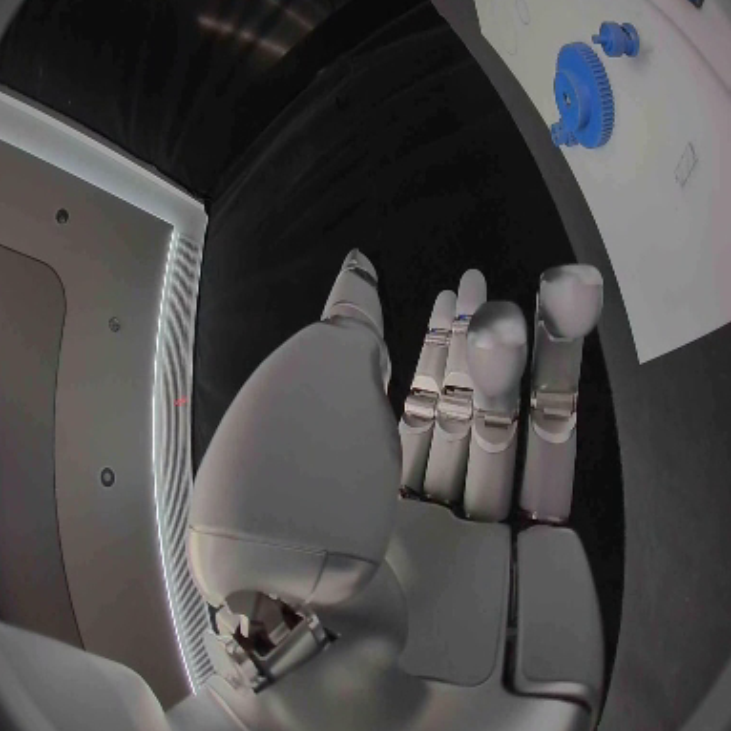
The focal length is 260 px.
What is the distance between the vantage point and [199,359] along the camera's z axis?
3.922 ft

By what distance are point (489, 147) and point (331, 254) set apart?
47.6cm

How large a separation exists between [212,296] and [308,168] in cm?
71.0

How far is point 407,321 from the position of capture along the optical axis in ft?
1.80

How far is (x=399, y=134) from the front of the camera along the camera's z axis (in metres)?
0.60

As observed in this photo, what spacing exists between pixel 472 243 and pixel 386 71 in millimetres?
630

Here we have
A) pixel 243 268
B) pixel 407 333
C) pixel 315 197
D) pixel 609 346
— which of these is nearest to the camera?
pixel 609 346

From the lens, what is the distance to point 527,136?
0.26m

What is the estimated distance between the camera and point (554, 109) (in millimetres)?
153

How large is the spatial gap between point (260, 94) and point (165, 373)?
116.2 centimetres

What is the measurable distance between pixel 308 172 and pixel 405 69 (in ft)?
1.44

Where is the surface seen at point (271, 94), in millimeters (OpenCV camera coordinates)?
(-443, -994, 913)

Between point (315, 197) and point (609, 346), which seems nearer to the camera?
point (609, 346)

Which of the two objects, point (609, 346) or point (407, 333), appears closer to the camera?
point (609, 346)

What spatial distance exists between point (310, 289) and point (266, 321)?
0.22 m

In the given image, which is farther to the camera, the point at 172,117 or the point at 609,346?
the point at 172,117

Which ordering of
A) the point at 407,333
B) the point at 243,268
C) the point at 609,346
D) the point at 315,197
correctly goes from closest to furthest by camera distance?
the point at 609,346 → the point at 407,333 → the point at 315,197 → the point at 243,268

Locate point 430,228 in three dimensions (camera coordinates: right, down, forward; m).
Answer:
(0.141, -0.239, 0.530)

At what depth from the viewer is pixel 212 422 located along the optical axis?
1043 millimetres

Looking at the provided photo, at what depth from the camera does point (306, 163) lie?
2.749 feet

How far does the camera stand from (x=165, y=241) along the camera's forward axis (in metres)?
1.12

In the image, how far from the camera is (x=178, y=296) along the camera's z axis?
1187mm

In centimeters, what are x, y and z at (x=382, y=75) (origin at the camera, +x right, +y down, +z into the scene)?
(5.3, -77.7, 66.7)
